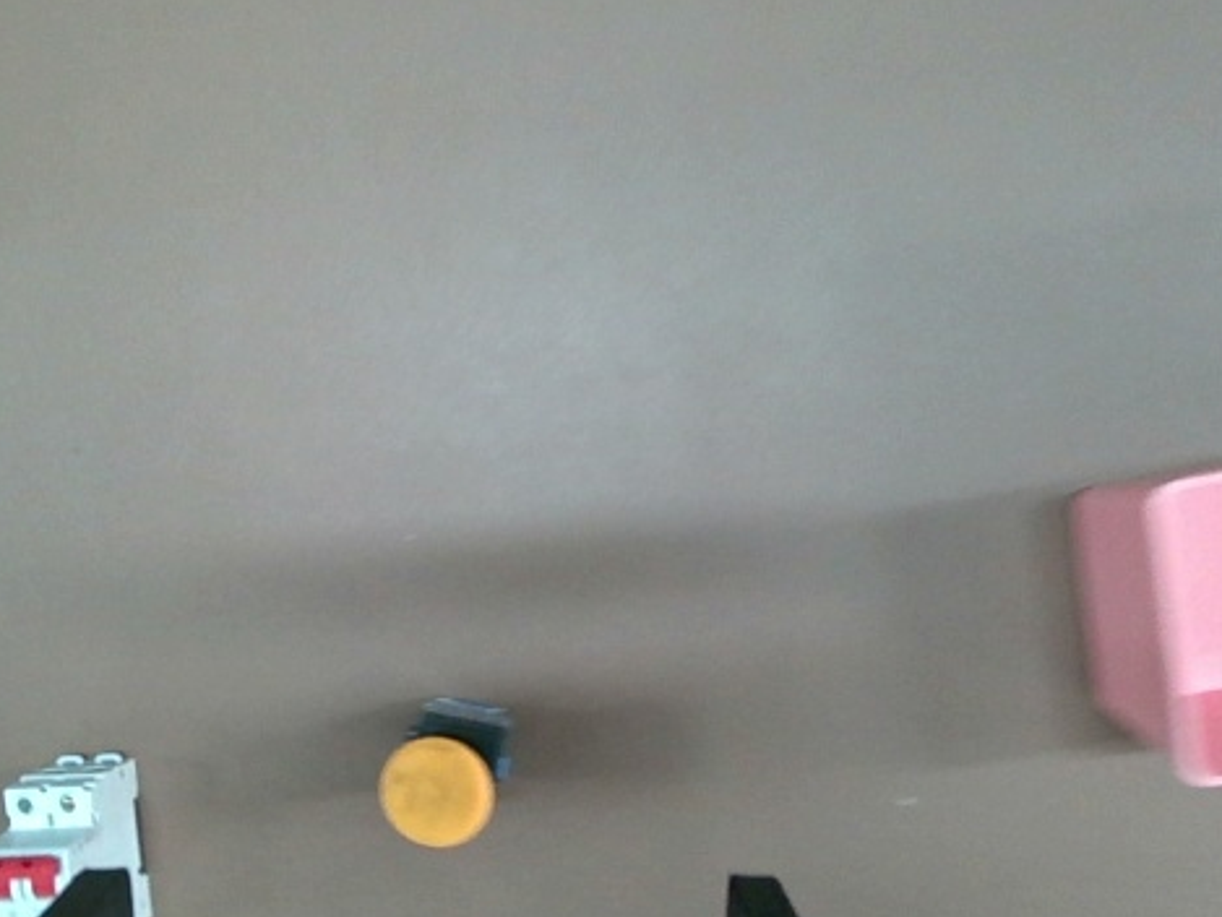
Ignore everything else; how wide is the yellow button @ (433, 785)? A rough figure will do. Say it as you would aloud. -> Four centimetres
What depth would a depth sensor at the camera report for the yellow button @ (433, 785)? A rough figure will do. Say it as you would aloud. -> Thirty-five centimetres
